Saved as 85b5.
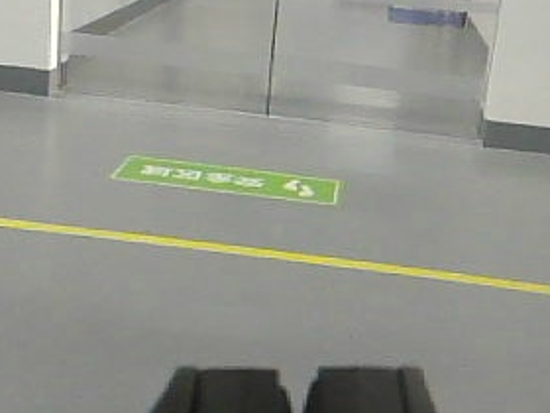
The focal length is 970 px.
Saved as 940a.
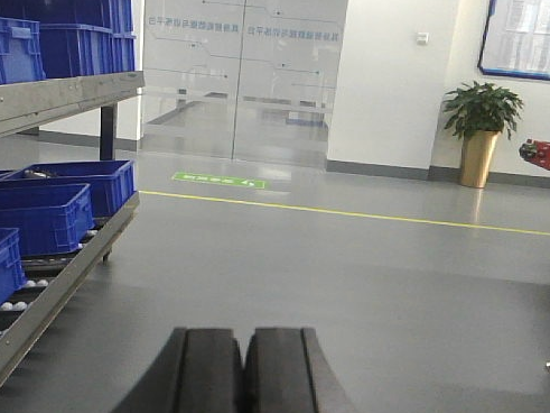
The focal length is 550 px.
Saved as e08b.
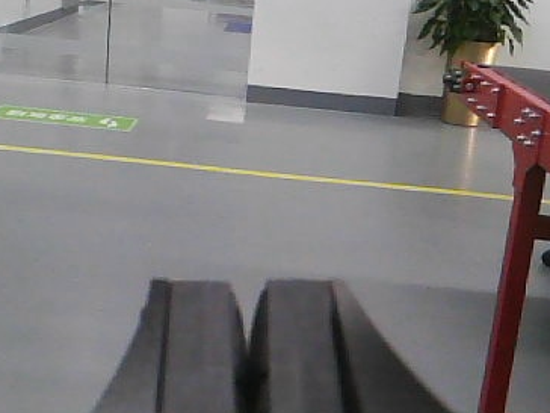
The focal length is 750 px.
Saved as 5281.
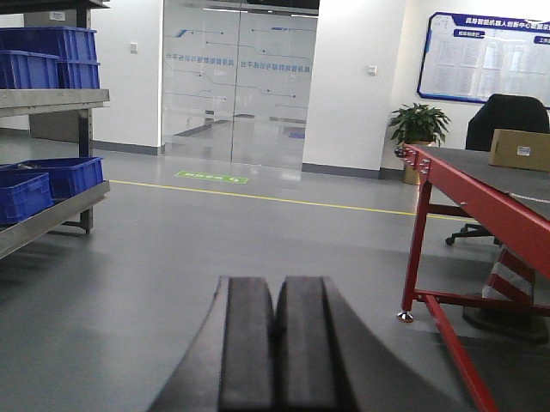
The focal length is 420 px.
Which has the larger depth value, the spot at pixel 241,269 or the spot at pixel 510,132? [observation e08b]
That would be the spot at pixel 241,269.

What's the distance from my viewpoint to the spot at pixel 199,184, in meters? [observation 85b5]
About 3.13 m.

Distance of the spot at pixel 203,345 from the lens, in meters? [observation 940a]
It's roughly 0.11 m from the lens.

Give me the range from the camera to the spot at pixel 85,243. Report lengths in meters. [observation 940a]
Roughly 1.82 m.

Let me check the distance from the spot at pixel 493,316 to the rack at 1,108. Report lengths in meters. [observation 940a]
Just about 2.12 m.

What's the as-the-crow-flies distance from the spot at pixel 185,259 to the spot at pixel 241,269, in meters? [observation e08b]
Looks like 0.18 m.

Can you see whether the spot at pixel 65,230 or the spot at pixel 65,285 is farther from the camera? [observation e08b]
The spot at pixel 65,230 is further.

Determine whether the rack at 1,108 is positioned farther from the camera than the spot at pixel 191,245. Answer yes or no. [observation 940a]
no

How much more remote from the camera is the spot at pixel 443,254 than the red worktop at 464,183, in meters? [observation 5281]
1.38 m.

